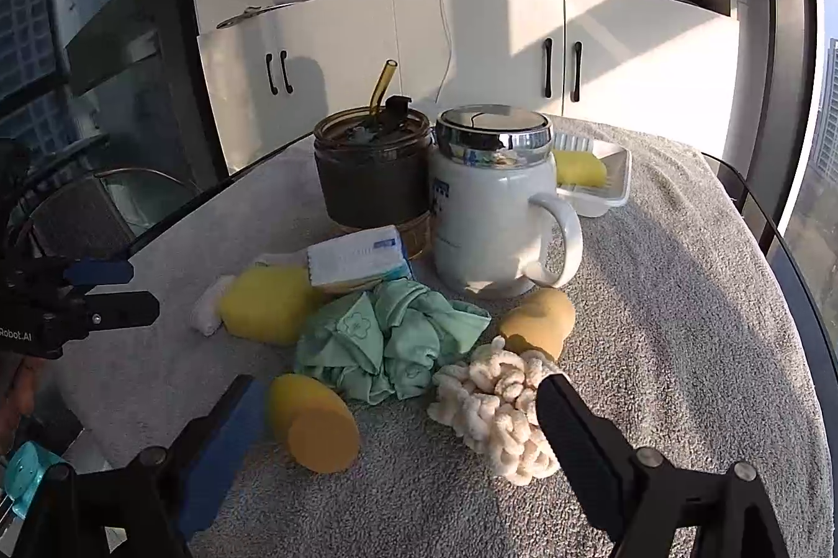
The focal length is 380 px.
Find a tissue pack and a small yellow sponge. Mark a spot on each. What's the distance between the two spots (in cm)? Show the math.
Tissue pack: at (358, 258), depth ≈ 20.2 cm
Small yellow sponge: at (315, 422), depth ≈ 16.4 cm
Difference in the image plane ≈ 7.9 cm
Depth difference = 20.2 − 16.4 = 3.8 cm
Straight-line distance = √(difference in the image plane² + depth difference²) = √(7.9² + 3.8²) = 8.8 cm
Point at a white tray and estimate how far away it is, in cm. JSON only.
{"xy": [603, 183], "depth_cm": 38.1}
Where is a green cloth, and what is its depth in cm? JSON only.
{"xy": [389, 338], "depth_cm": 19.6}
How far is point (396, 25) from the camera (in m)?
0.747
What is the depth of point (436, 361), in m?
0.196
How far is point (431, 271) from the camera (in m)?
0.295
